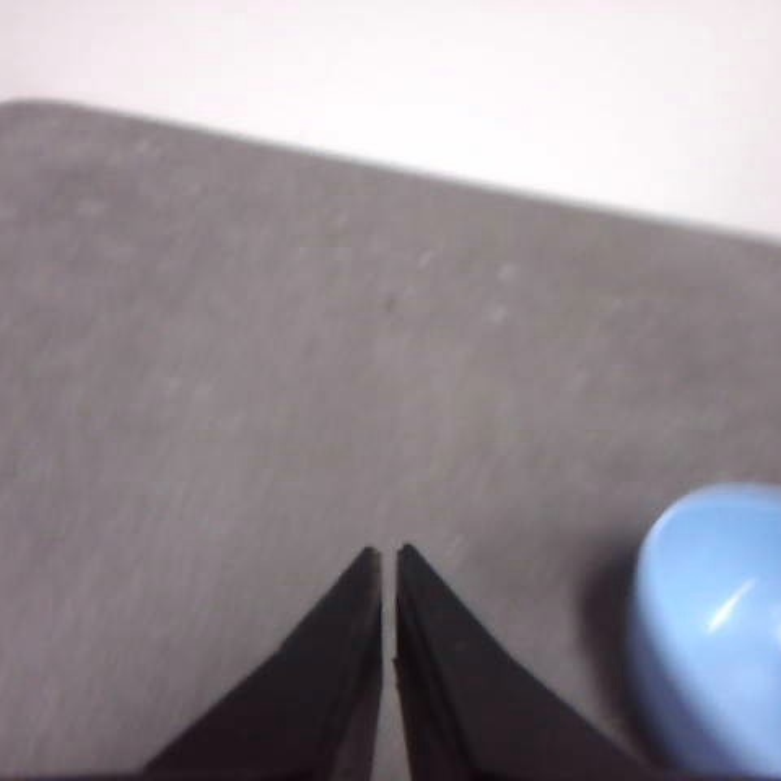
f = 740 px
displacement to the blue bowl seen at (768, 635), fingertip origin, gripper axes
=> right by 15.2 cm, down by 12.6 cm, forward by 14.1 cm
